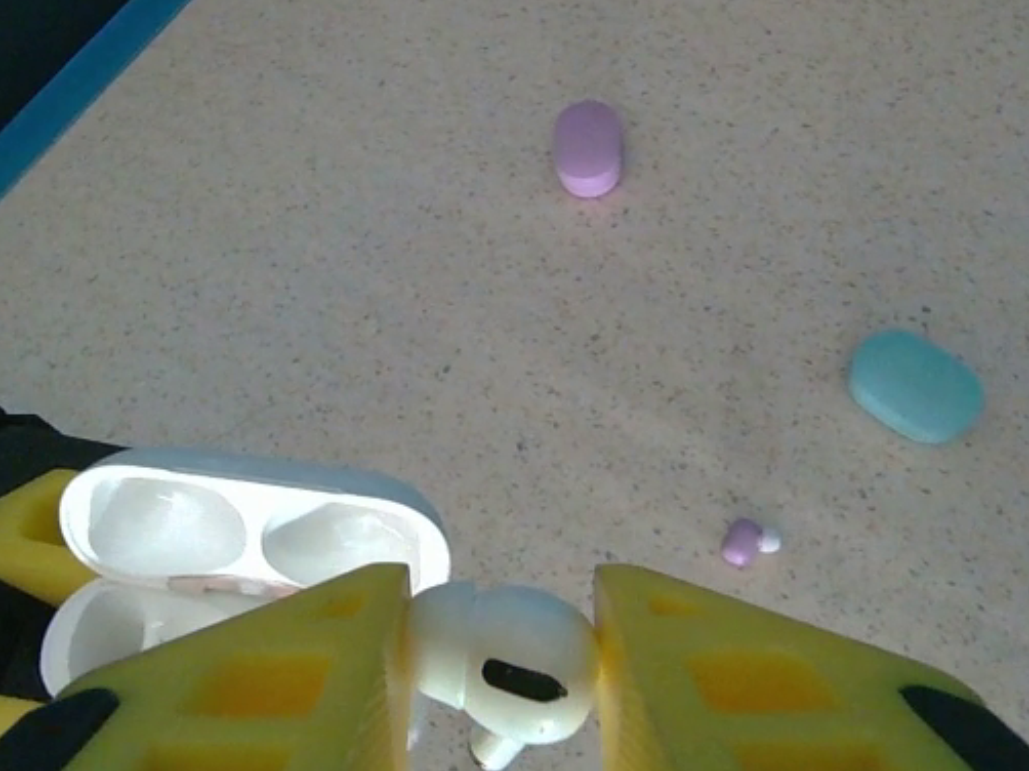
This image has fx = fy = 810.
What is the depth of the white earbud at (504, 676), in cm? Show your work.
True size ≈ 1.9 cm
Edges: (415, 676), (597, 676)
Apparent size = 597 - 415 = 182 px
Depth = focal length * true size / apparent size = 810 * 1.9 / 182 = 8.5 cm
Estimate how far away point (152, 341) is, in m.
0.513
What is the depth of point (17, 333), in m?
0.543
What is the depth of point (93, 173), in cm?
60.0
